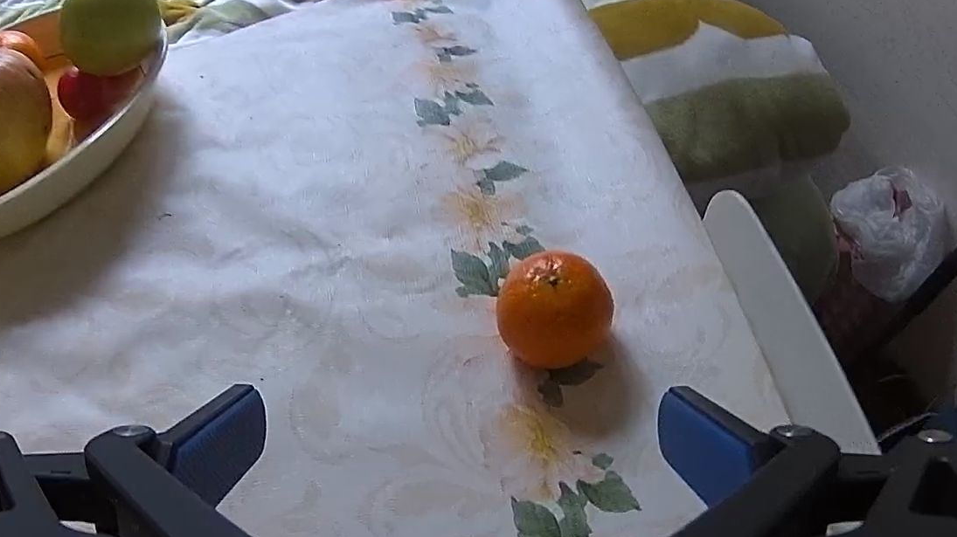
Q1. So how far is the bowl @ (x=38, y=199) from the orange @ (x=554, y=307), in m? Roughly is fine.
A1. 0.21 m

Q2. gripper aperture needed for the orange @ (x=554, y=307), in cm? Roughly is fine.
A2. 4 cm

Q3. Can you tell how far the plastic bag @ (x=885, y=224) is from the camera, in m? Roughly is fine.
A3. 0.59 m

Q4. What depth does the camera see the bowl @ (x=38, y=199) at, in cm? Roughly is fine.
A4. 23 cm

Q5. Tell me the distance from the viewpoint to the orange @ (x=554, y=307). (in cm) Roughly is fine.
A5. 19 cm

